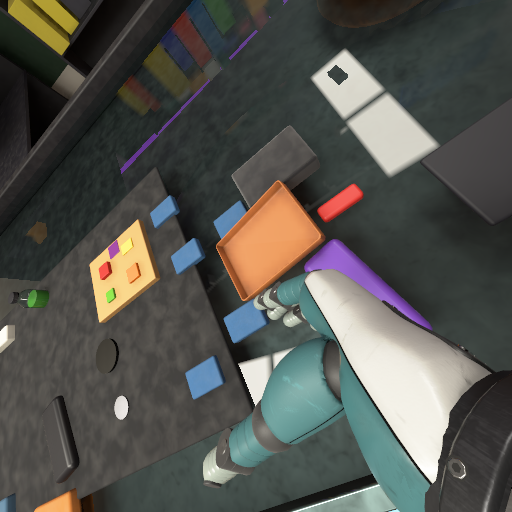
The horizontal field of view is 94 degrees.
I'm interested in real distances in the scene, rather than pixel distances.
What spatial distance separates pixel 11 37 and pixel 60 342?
3.876 meters

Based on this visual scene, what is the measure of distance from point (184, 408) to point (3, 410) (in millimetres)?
912

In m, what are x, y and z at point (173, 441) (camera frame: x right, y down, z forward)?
(-0.189, 0.424, 0.543)

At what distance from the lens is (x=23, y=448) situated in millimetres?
800

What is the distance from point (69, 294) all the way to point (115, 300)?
30.2cm

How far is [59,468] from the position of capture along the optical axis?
66.1 centimetres

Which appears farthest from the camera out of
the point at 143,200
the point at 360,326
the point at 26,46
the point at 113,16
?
the point at 26,46

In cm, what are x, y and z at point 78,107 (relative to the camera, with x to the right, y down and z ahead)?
(-85.3, -71.4, 114.1)

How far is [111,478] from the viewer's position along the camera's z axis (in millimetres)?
602

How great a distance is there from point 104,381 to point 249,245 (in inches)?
23.26

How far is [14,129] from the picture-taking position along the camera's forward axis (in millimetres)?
2205

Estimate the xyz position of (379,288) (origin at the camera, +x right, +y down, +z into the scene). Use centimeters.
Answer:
(20.6, 5.4, 39.6)

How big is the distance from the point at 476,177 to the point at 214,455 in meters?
0.516

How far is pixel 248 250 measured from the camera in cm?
55.1

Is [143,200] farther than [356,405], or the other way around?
[143,200]

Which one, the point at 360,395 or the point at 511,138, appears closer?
the point at 360,395

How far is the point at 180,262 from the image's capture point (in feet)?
2.071

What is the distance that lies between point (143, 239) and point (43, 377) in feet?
2.094

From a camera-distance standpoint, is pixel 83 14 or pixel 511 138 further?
pixel 83 14

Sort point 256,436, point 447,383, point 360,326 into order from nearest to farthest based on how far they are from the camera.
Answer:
point 447,383 < point 360,326 < point 256,436

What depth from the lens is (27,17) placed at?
2006 millimetres

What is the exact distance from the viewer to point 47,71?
2.987 meters

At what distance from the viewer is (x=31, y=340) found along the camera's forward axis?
36.28 inches
